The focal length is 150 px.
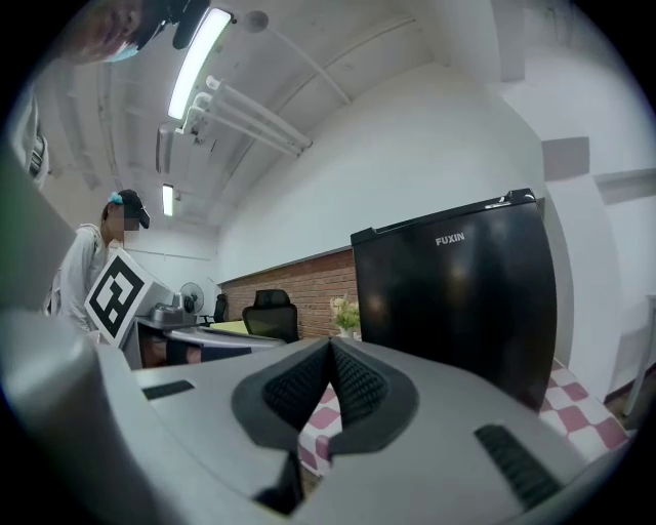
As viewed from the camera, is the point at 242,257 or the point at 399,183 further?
the point at 242,257

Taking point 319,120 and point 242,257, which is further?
point 242,257

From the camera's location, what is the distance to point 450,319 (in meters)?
0.231

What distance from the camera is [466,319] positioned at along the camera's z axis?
0.214 meters

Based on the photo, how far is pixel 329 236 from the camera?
4.245ft

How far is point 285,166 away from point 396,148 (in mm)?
1547

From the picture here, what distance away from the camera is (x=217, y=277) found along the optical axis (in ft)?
12.280

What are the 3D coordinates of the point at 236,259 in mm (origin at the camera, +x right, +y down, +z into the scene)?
(-1867, -30, 2726)

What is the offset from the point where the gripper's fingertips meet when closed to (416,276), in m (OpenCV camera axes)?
(0.169, -0.024, 0.169)

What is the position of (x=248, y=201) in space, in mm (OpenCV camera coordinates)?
(-1589, -1138, 2620)

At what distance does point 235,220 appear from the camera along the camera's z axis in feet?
9.964

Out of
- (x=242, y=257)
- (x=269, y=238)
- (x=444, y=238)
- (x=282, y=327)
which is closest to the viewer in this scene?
(x=444, y=238)

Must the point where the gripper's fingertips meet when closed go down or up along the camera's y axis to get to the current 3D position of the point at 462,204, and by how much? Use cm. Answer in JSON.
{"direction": "up", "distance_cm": 37.6}

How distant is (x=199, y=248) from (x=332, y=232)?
4.396 m

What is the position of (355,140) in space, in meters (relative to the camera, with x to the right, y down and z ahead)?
(0.209, -1.110, 1.207)

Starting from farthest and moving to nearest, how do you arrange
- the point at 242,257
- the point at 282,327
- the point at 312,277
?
the point at 242,257 → the point at 312,277 → the point at 282,327

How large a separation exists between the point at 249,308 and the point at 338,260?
2.865ft

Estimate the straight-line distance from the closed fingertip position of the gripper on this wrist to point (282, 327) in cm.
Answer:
139.6

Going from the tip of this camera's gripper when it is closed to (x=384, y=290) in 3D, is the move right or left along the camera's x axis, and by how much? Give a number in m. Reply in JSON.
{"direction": "right", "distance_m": 0.117}

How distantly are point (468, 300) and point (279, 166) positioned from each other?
2550 mm

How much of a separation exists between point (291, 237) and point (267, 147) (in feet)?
4.938

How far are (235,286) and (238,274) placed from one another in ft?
2.121

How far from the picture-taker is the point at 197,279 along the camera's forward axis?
3412mm

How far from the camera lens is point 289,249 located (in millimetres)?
1634

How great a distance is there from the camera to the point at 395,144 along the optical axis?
0.966 metres

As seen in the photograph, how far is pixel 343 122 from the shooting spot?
1319mm
